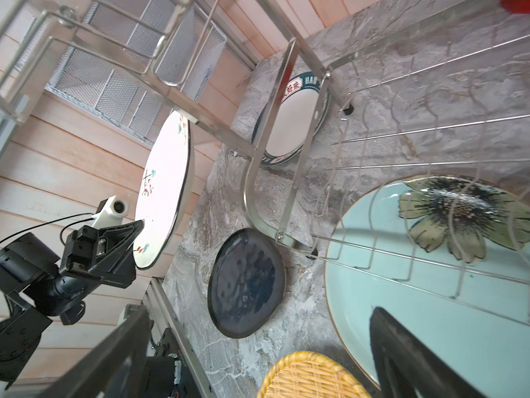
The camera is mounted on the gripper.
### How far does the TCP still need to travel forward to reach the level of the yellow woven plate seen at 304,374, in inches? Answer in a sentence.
Projected onto the approach axis, the distance from the fingertips to the yellow woven plate seen at 304,374 comes to 3.1 inches.

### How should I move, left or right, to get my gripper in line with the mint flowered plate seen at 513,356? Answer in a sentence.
The mint flowered plate seen at 513,356 is positioned to the gripper's right.

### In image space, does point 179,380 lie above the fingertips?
No.

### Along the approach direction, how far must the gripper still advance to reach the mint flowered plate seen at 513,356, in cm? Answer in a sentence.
For the fingertips to be even with the mint flowered plate seen at 513,356, the arm must advance 3.2 centimeters.

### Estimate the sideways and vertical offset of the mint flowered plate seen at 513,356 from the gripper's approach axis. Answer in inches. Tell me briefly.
You'd move 7.3 inches to the right and 3.3 inches down.

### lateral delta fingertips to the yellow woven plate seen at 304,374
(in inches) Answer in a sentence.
Lining my fingers up with the yellow woven plate seen at 304,374 takes a sideways move of 2.1 inches to the right.

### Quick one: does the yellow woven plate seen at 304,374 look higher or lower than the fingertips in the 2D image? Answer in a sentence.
In the 2D image, the yellow woven plate seen at 304,374 appears lower than the fingertips.

